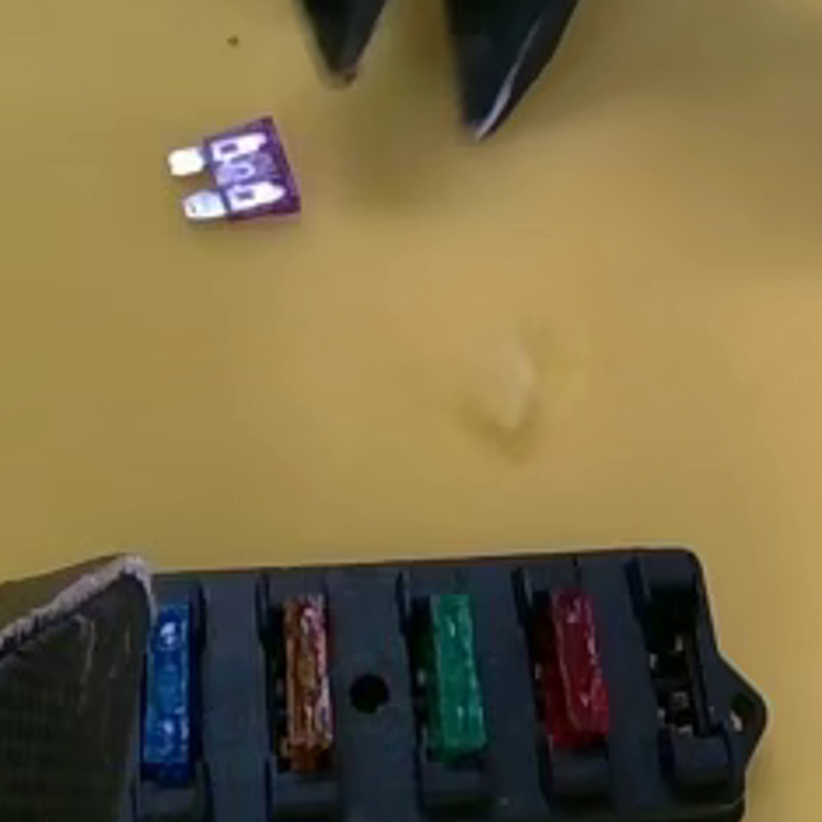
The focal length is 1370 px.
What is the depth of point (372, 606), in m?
0.17
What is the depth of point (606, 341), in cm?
22.0
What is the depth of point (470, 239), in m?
0.23
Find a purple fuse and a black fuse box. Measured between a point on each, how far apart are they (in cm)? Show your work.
Purple fuse: pixel (243, 159), depth ≈ 22.7 cm
Black fuse box: pixel (484, 746), depth ≈ 16.4 cm
Offset across the image ≈ 9.5 cm
Depth offset = 22.7 − 16.4 = 6.3 cm
Straight-line distance = √(offset across the image² + depth offset²) = √(9.5² + 6.3²) = 11.4 cm
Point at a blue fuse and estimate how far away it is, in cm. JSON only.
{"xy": [166, 729], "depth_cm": 16.3}
